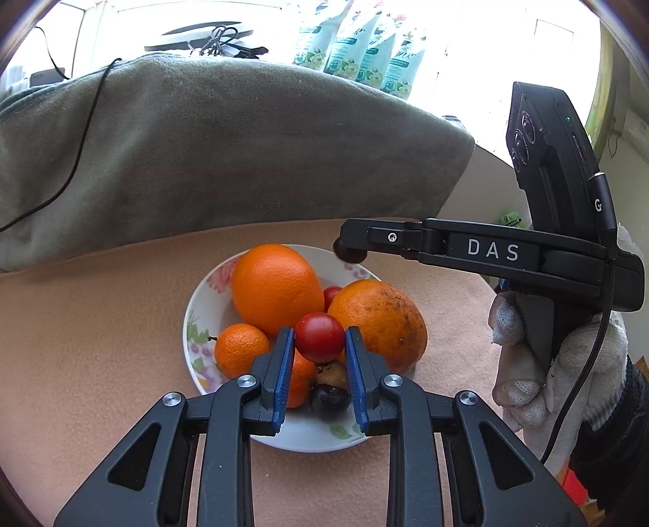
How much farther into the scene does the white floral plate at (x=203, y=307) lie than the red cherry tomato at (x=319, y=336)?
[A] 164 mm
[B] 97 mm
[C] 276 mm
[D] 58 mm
D
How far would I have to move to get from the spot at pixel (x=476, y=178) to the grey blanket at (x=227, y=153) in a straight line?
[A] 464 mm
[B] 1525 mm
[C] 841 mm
A
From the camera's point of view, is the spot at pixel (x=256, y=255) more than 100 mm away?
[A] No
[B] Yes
B
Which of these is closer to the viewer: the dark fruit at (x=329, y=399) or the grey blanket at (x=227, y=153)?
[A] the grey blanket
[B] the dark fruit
B
